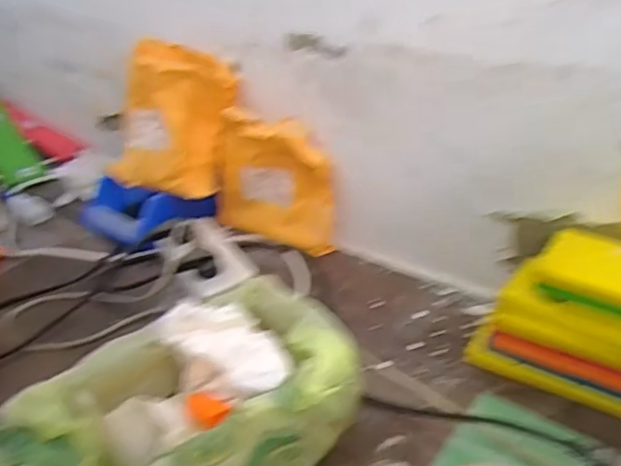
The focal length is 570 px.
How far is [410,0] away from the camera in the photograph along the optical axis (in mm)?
530

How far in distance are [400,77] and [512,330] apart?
0.271m

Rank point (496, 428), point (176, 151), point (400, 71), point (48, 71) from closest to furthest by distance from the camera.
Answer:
point (496, 428)
point (400, 71)
point (176, 151)
point (48, 71)

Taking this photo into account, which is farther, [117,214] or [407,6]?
[117,214]

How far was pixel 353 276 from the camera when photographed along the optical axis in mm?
703

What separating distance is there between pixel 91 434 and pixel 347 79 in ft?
1.388

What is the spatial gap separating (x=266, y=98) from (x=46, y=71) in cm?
50.7

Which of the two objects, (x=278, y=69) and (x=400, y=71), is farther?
(x=278, y=69)

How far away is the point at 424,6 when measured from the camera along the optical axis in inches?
20.57

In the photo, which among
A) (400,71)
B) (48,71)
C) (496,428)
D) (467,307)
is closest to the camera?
(496,428)

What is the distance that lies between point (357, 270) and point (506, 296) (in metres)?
0.213

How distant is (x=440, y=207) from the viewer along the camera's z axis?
2.038ft

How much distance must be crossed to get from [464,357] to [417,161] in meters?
0.209

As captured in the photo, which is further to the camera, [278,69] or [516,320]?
[278,69]

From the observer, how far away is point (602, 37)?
0.449 m

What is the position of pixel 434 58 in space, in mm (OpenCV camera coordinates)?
(117, -165, 538)

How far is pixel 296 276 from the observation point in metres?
0.701

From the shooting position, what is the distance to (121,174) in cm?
76.0

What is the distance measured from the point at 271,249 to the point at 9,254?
1.177 ft

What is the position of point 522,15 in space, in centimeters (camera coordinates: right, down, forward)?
(17.4, -17.9, 47.0)

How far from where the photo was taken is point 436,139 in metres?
0.582

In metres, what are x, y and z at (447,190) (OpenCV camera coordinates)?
(0.145, -0.045, 0.605)

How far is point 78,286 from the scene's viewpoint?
0.735m
